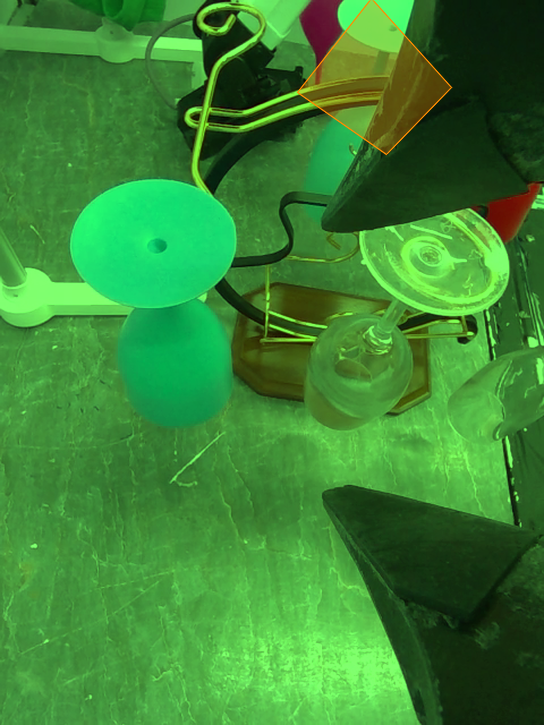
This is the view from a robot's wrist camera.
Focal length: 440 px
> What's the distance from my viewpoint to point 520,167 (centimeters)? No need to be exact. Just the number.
10
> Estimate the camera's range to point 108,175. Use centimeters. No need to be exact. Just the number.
57
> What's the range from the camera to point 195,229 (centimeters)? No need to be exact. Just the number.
21
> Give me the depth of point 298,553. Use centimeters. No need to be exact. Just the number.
39
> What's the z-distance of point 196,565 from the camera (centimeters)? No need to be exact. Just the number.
38
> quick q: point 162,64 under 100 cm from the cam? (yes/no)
Yes.
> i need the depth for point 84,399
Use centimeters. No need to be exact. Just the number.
43
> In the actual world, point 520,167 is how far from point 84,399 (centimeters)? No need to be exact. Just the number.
42
